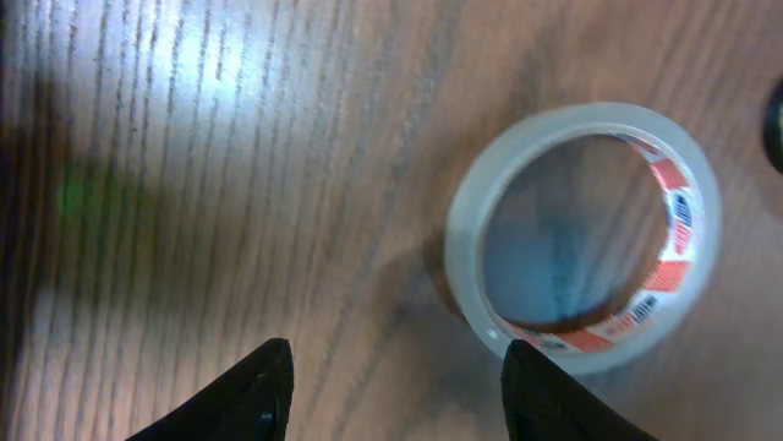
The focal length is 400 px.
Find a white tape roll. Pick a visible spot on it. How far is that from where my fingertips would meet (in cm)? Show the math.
Where the fingertips would meet: pixel (390, 362), depth ≈ 9.5 cm
White tape roll: pixel (591, 349), depth ≈ 14.2 cm
Forward = object depth - fingertip depth = 14.2 - 9.5 = 4.7 cm
Right of the fingertips ≈ 7.1 cm
Down from the fingertips ≈ 1.2 cm
Straight-line distance = √(forward² + right² + down²) = √(4.7² + 7.1² + 1.2²) = 8.6 cm
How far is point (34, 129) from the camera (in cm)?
11.5
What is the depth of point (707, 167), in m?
0.131
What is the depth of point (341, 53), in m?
0.120
